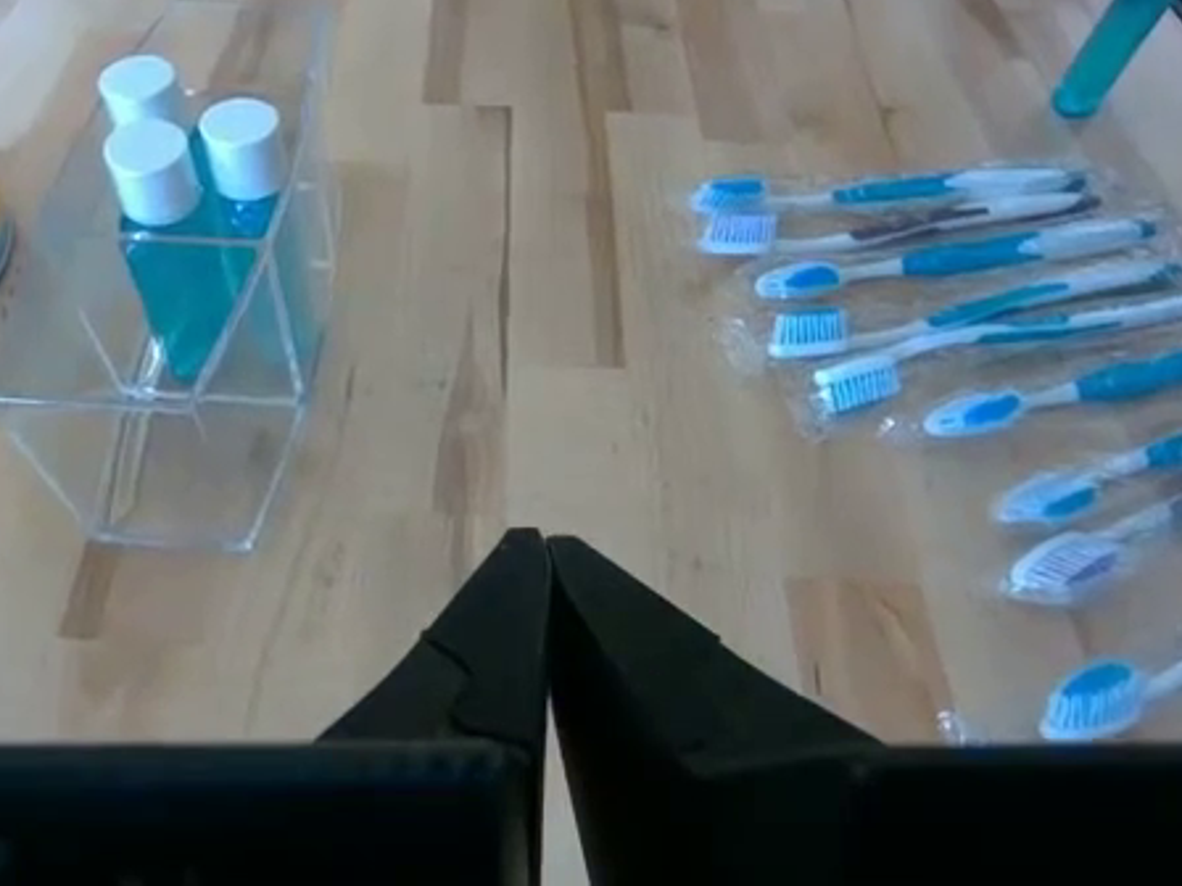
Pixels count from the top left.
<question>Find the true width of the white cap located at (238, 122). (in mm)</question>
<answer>20 millimetres</answer>
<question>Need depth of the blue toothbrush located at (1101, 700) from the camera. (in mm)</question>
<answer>234 millimetres</answer>
